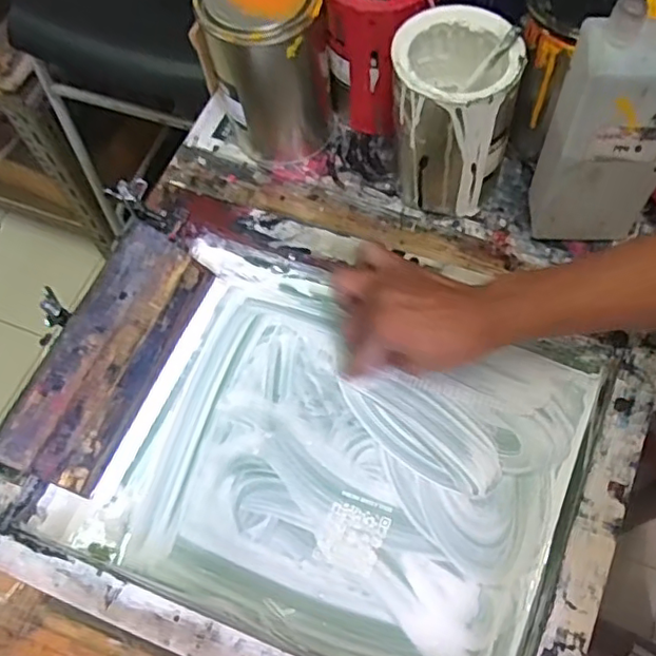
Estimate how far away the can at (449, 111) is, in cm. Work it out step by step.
Edges: (470, 5), (420, 210)
Actual size: about 19.8 cm
Size in pixels = sqrt((470 - 420)^2 + (210 - 5)^2) = 211 px
Focal length: about 610 px
Depth = focal length * actual size / size in pixels = 610 * 19.8 / 211 = 57.2 cm
